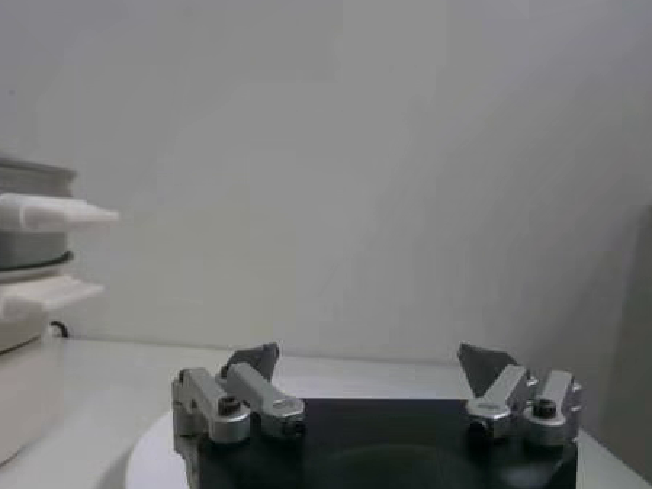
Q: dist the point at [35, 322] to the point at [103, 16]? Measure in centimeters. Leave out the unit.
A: 46.5
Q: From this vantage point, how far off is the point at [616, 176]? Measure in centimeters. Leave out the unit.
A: 67.3
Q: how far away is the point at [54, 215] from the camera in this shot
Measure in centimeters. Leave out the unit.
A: 31.9
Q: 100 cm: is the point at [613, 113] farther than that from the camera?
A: No
